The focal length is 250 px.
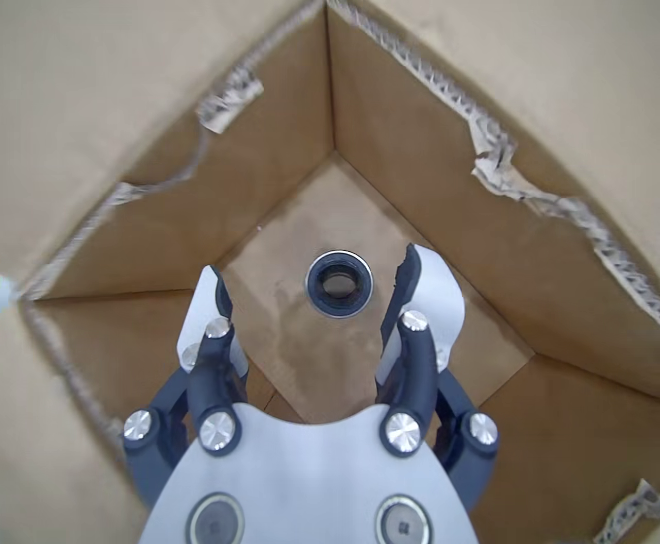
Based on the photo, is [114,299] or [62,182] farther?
[114,299]

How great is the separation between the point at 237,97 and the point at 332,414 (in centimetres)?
26.8

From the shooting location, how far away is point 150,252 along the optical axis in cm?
16.4

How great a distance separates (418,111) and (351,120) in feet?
0.25

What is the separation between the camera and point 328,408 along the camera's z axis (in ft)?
0.79

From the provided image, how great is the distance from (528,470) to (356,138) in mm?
275

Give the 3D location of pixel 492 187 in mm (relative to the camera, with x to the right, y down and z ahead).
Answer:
(80, -35, 110)

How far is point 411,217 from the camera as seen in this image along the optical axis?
23.6 cm

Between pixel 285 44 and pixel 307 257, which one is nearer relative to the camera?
pixel 285 44

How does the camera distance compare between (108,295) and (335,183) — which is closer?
(108,295)

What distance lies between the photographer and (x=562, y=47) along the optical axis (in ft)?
0.27

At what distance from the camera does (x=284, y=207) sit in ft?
0.85

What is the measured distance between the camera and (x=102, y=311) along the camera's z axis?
0.15 m

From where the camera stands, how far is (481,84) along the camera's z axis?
0.09m

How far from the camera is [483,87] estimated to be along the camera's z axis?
9.3 centimetres

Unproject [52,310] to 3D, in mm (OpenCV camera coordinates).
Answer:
(-148, 26, 127)

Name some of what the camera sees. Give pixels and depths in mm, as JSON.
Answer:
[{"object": "cardboard box", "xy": [464, 170], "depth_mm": 127}]

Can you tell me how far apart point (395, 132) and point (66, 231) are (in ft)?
0.61
